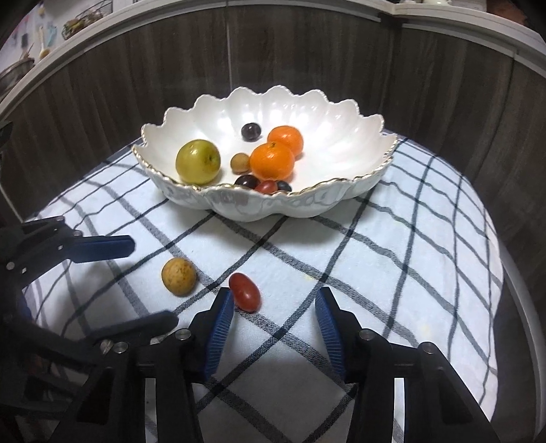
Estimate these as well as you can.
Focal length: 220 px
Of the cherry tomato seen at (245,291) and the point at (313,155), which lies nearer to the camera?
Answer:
cherry tomato seen at (245,291)
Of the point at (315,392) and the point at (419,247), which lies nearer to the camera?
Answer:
point at (315,392)
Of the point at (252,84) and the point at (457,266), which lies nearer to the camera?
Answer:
point at (457,266)
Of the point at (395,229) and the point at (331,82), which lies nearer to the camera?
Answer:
point at (395,229)
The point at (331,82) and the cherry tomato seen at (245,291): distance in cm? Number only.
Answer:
58.6
